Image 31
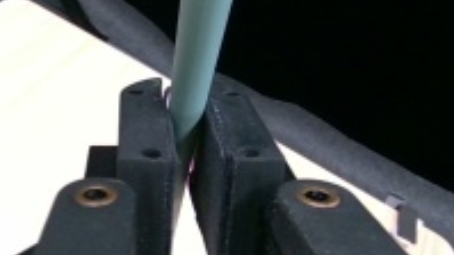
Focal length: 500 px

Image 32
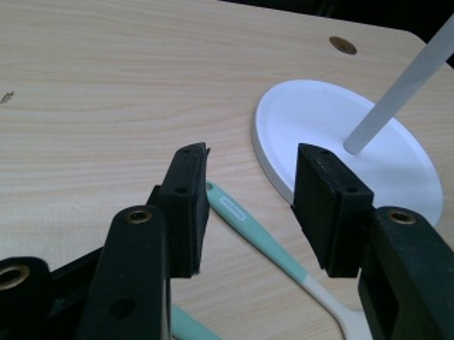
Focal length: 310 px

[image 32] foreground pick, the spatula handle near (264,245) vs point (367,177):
spatula handle near (264,245)
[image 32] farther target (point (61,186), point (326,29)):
point (326,29)
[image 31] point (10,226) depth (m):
0.406
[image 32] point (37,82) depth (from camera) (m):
0.263
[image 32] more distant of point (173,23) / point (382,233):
point (173,23)
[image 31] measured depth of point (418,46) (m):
1.195
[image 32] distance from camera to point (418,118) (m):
0.417
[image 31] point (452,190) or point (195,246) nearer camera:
point (195,246)
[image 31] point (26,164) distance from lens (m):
0.451
